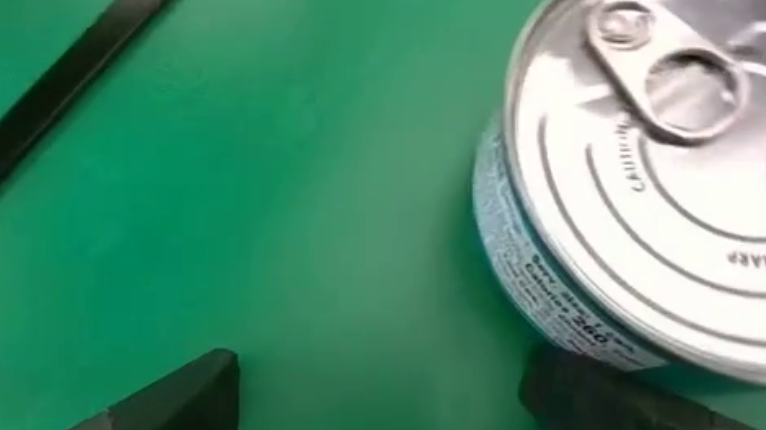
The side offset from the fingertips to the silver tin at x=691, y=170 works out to 4.6 cm to the right.
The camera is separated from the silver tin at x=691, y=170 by 8.4 cm.
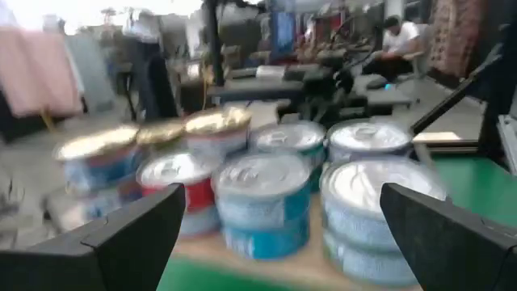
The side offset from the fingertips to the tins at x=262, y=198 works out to 0.9 cm to the left.
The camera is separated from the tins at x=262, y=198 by 19.6 cm.
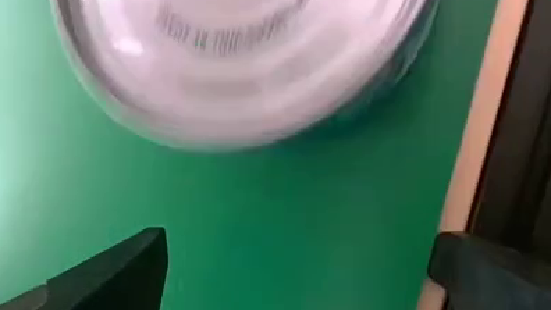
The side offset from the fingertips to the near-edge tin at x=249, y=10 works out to 1.3 cm to the left.
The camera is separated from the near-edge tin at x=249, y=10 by 7.9 cm.
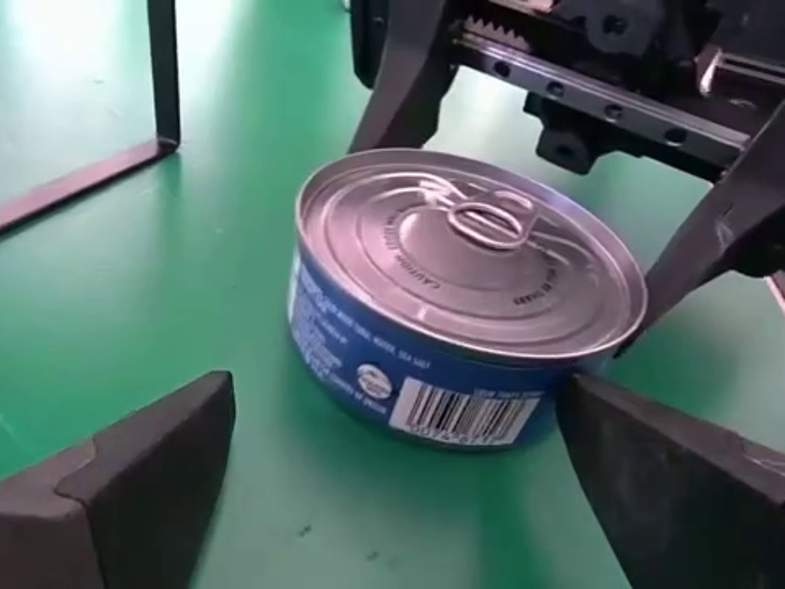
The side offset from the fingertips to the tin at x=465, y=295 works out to 1.3 cm to the right.
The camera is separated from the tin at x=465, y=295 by 10.8 cm.
